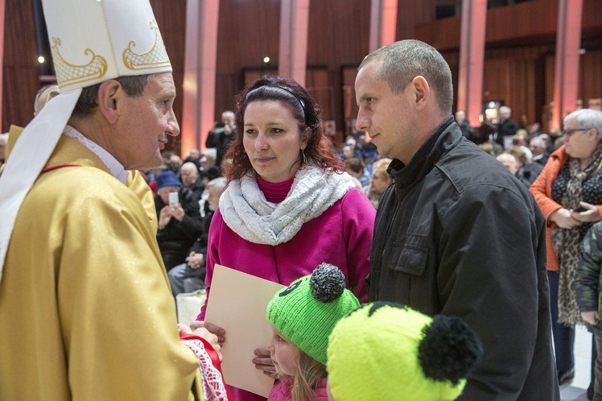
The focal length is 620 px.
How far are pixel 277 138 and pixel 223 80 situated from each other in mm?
15728

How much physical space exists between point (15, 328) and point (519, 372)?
1.08 metres

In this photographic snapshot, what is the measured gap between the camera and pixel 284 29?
46.1 feet

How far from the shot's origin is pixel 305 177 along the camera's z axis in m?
2.12

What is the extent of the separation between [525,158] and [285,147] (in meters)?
4.59

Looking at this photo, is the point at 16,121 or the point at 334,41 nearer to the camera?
the point at 16,121

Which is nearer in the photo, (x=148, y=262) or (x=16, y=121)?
(x=148, y=262)

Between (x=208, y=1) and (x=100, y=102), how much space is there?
38.3ft

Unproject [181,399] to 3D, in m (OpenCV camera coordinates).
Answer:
(-0.24, 0.41, 1.26)

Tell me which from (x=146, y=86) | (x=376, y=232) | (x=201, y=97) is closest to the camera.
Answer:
(x=146, y=86)

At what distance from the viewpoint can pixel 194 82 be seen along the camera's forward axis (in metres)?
13.1

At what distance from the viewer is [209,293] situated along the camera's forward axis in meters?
2.08

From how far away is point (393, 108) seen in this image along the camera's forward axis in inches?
63.1

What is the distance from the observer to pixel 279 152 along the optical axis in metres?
2.14

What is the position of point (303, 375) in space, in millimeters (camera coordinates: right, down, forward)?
(8, 492, 1735)

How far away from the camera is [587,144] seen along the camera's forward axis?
3.94m

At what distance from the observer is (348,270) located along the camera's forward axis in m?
2.10

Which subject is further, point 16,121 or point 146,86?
point 16,121

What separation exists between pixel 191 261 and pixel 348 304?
139 inches

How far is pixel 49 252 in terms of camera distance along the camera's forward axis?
1.20 m

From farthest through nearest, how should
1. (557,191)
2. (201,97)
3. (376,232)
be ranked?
1. (201,97)
2. (557,191)
3. (376,232)

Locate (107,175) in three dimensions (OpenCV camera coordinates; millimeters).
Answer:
(-412, -54, 1315)

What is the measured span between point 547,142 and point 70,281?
10.3m
